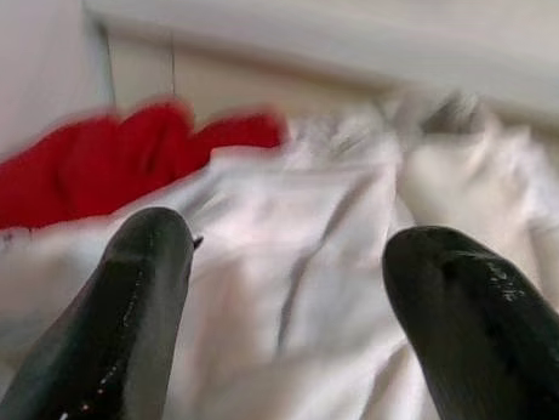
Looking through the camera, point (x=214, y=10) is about 387 mm away.
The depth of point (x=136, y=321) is 65 mm.
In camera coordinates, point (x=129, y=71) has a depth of 453 mm.
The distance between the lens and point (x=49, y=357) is 59 mm.
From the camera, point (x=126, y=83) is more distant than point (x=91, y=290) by 394 mm.
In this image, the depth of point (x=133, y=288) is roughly 69 mm.
